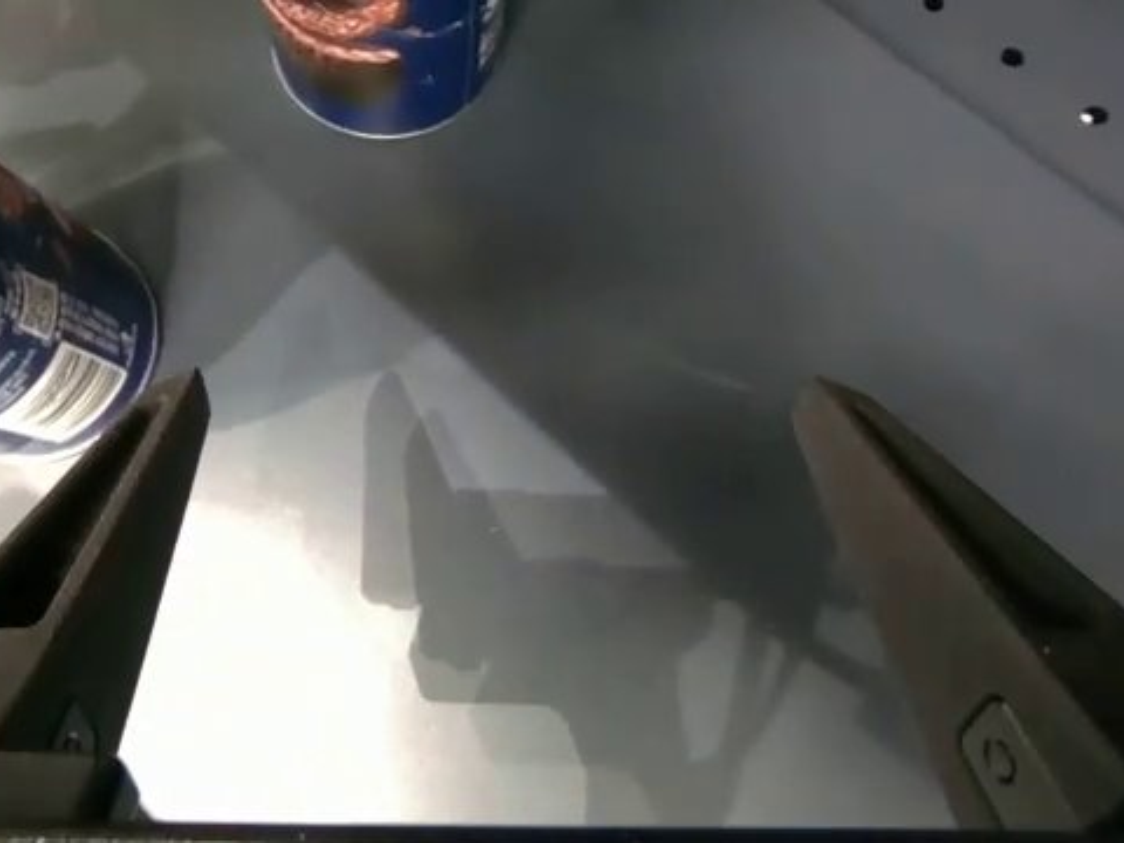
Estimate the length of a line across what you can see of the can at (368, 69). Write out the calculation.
Real size ≈ 6.3 cm
Edge pixels: (277, 69), (492, 69)
Apparent size = 492 - 277 = 215 px
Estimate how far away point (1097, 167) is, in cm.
21.6
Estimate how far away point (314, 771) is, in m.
0.198
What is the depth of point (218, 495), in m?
0.213
